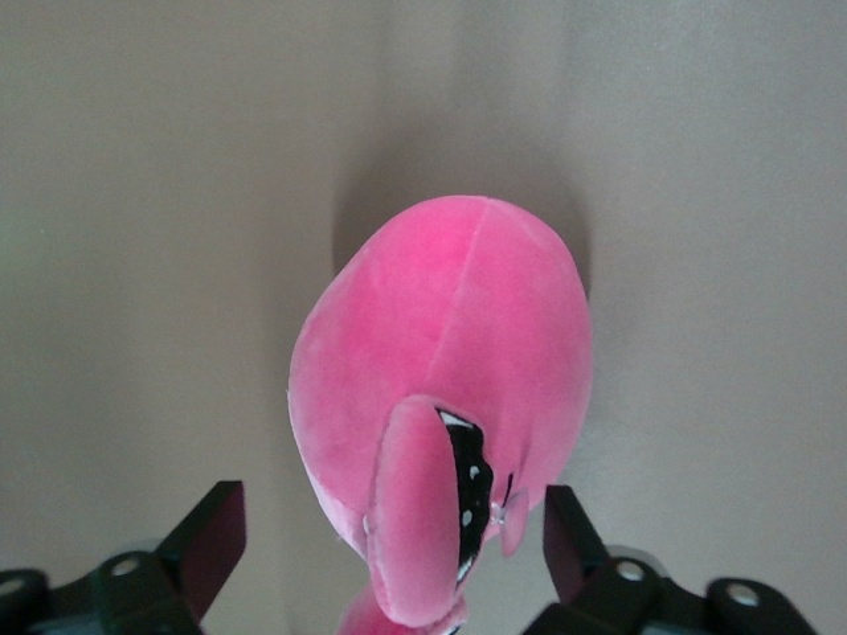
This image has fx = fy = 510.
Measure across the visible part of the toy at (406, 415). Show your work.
Actual size ~ 13.2 cm
Opposite edges: (290, 415), (584, 415)
Size in the image = 584 - 290 = 294 px
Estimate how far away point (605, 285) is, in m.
0.278
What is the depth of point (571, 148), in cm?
25.9
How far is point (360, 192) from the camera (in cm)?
29.9
